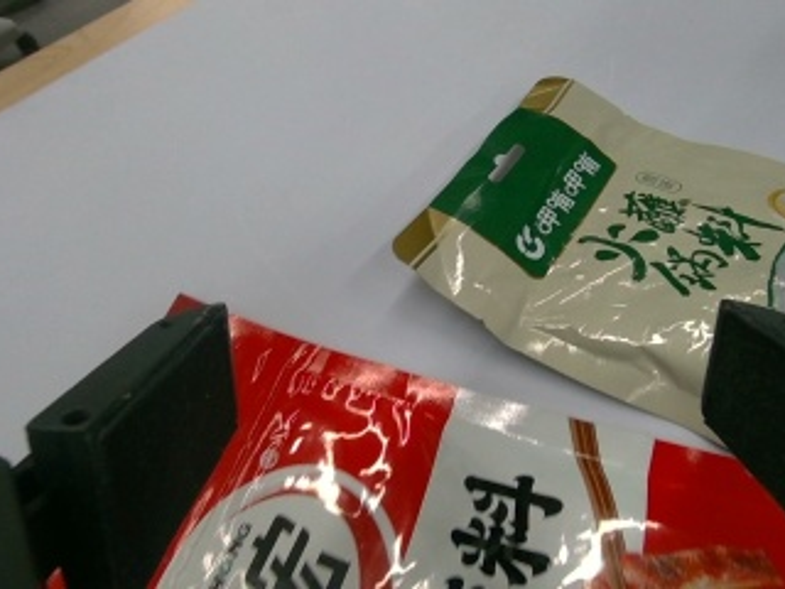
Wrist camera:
If this photo were flipped top-to-bottom, would the red seasoning packet located at 396,482 appear to the left or right of the green label located at 521,192? Answer: Left.
If a scanner swept across the photo starting from its left edge, which would it reach first, the red seasoning packet located at 396,482 or the green label located at 521,192? Answer: The red seasoning packet.
Suppose the image is rotated 180 degrees. Which of the green label located at 521,192 or the red seasoning packet located at 396,482 would end up nearer the top edge? Answer: The red seasoning packet.
